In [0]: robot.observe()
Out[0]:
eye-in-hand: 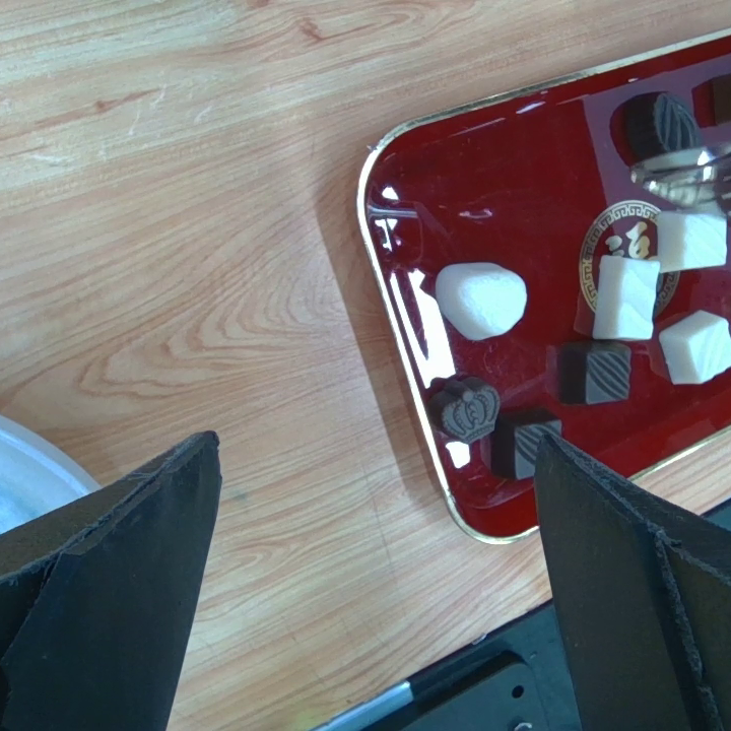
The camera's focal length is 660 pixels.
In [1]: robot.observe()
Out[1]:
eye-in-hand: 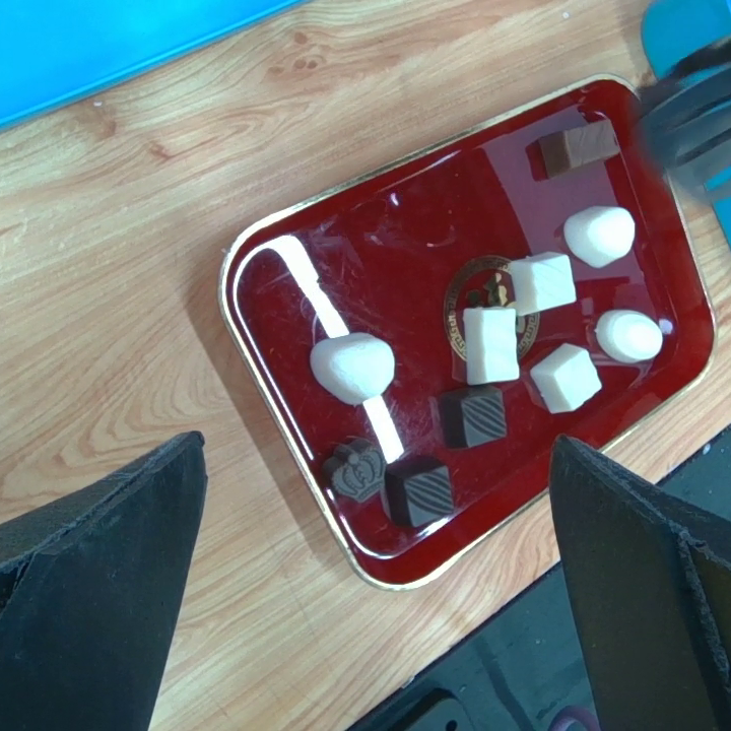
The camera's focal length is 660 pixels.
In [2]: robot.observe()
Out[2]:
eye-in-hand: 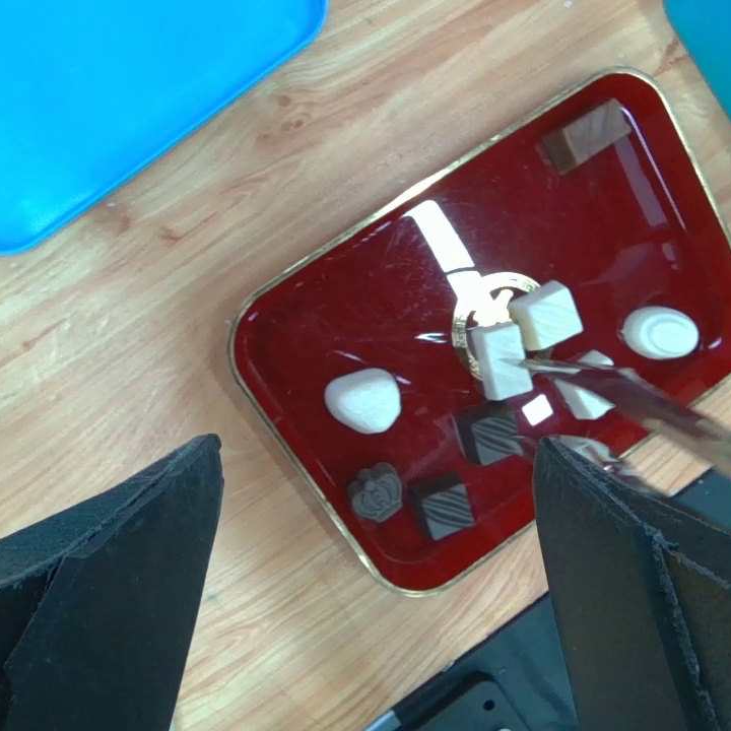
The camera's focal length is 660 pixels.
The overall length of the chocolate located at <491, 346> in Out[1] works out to 1.4 inches.
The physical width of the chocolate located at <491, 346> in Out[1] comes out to 1.0 inches.
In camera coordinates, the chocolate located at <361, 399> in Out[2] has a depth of 11.7 inches.
